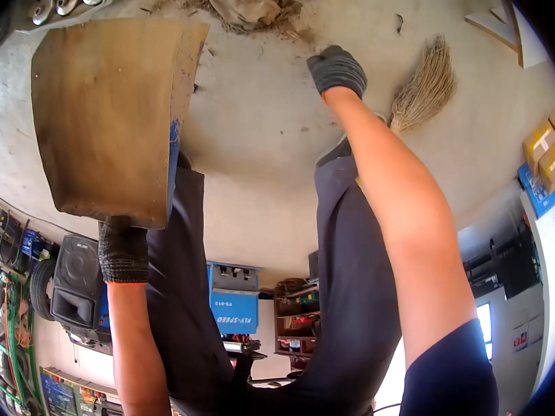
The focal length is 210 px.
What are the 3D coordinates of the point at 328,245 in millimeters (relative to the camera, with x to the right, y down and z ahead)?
(114, 82, 457)

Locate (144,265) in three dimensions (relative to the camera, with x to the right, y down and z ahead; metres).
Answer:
(-0.203, 0.088, 0.272)

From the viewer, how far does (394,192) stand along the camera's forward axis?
0.218 meters

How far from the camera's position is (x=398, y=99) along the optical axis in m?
0.413

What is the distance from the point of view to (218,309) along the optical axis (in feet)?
4.279

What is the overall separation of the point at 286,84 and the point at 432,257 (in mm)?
423

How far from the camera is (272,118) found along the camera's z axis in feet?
1.623

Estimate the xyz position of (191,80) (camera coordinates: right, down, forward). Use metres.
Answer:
(-0.088, -0.137, 0.184)

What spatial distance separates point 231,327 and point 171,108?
1.487 meters

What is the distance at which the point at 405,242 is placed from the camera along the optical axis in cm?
19.5

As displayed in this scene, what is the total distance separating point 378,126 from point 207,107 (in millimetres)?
378

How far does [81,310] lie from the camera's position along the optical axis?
0.801m

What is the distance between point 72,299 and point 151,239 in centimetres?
127.9

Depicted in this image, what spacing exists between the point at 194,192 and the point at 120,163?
0.261 metres

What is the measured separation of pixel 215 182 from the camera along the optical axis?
0.686 m

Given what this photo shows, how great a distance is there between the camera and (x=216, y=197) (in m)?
0.757

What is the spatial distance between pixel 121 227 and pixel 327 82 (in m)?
0.393

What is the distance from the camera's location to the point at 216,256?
1.339 meters
